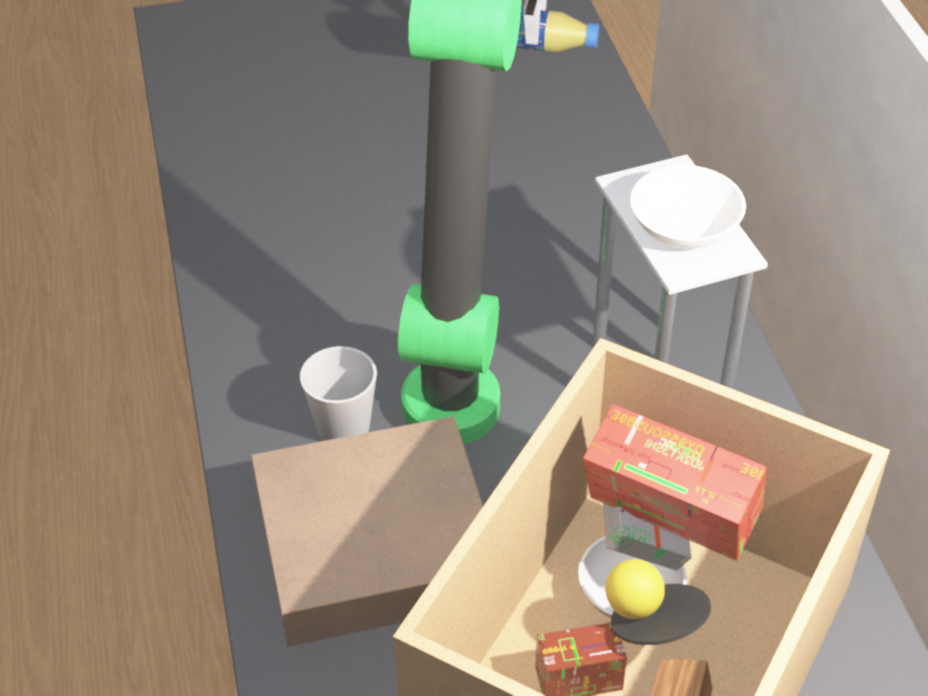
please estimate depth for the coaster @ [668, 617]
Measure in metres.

1.46 meters.

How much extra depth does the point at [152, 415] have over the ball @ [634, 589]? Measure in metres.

1.33 meters.

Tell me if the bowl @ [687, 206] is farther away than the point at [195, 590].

No.

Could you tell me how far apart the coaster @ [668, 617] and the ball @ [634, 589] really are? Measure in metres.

0.05 meters.

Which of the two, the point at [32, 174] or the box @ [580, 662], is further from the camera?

The point at [32, 174].

